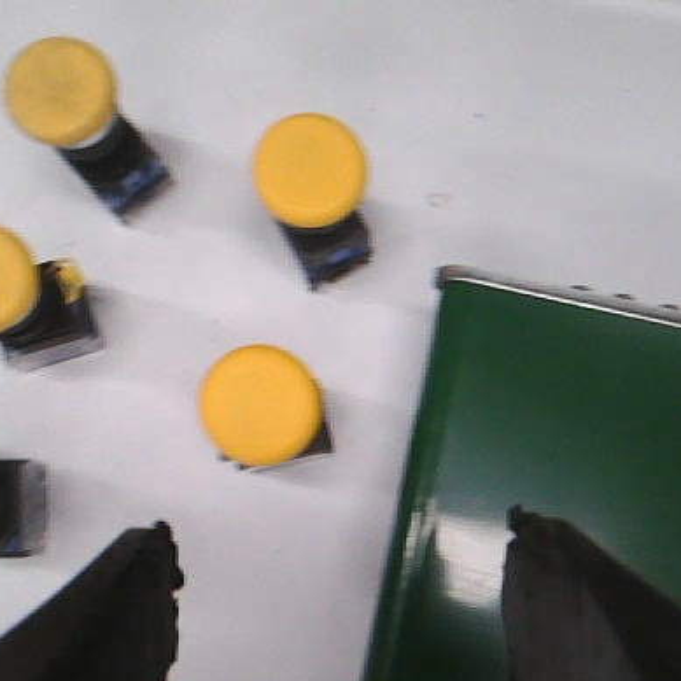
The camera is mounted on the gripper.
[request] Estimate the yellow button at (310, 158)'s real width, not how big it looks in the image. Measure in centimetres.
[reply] 3.6 centimetres
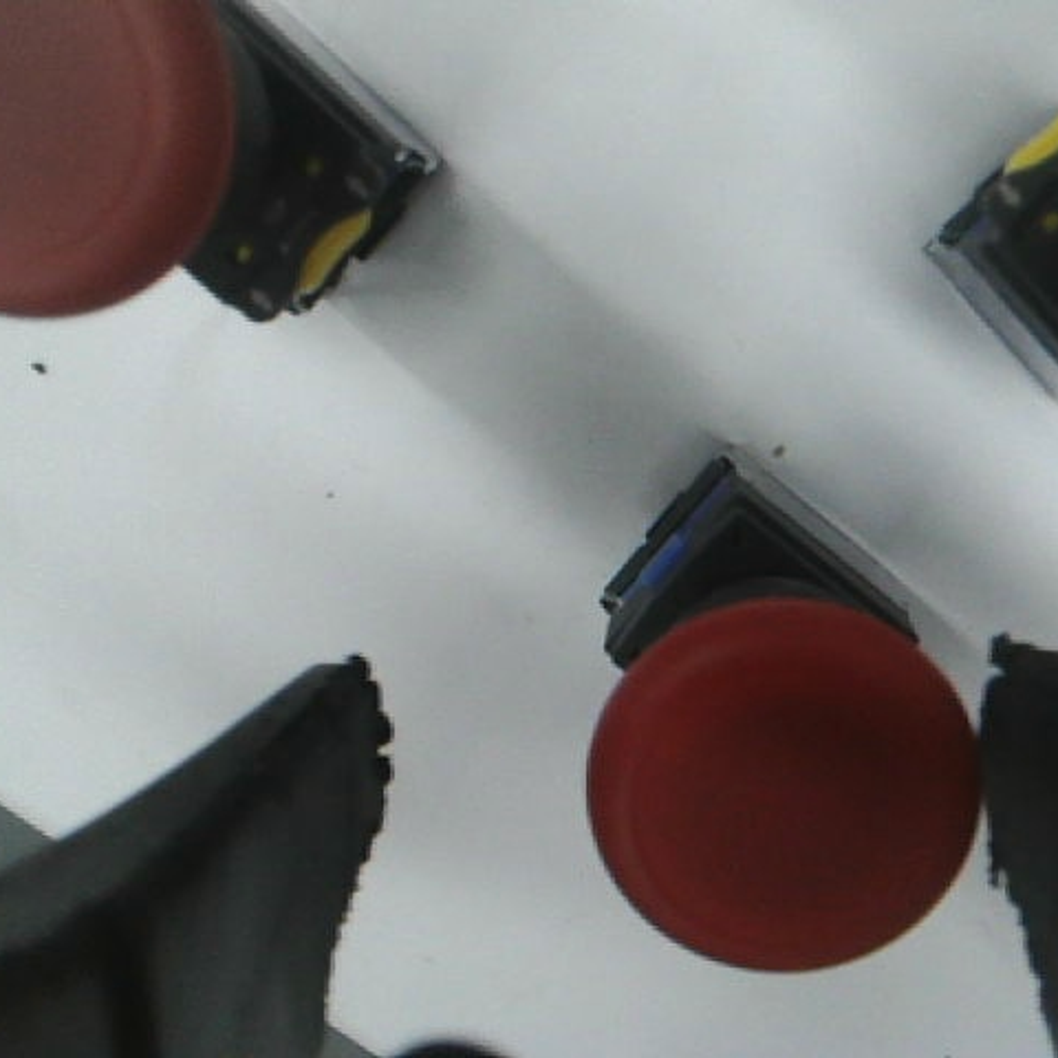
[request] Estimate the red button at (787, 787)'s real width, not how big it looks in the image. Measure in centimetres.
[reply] 3.8 centimetres
